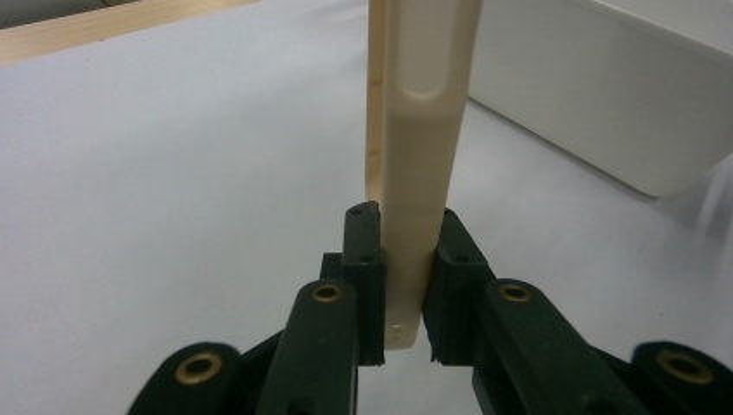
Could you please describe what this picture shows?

A gripper is holding an upright, cream-coloured object above a pale surface, with a white container at the right.

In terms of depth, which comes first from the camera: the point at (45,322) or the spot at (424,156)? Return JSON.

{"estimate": "spot at (424,156)"}

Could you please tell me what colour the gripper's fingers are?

The gripper's fingers are black.

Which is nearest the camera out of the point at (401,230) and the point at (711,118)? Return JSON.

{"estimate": "point at (401,230)"}

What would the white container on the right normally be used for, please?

Holding or storing things.

